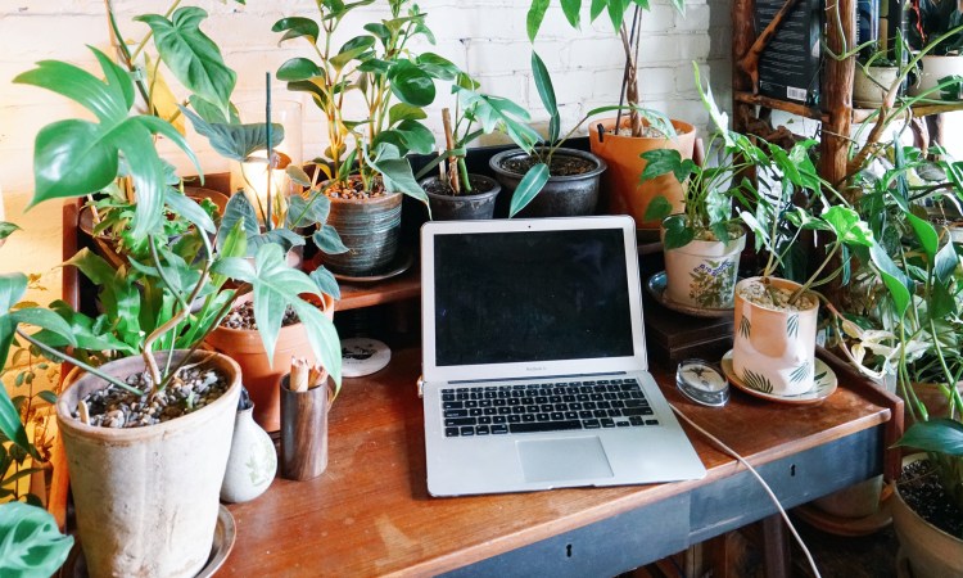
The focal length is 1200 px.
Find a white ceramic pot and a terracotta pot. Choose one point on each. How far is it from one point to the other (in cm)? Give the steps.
White ceramic pot: at (773, 343), depth: about 158.1 cm
Terracotta pot: at (263, 366), depth: about 150.7 cm
Difference in the image plane: about 65.7 cm
Depth difference = 158.1 - 150.7 = 7.4 cm
Straight-line distance = sqrt(difference in the image plane^2 + depth difference^2) = sqrt(65.7^2 + 7.4^2) = 66.1 cm
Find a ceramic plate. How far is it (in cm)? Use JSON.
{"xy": [800, 398], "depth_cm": 158.4}
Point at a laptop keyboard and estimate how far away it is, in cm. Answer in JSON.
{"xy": [545, 407], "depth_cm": 157.8}
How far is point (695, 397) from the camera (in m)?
1.607
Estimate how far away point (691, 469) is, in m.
1.458
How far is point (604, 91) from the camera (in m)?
2.054
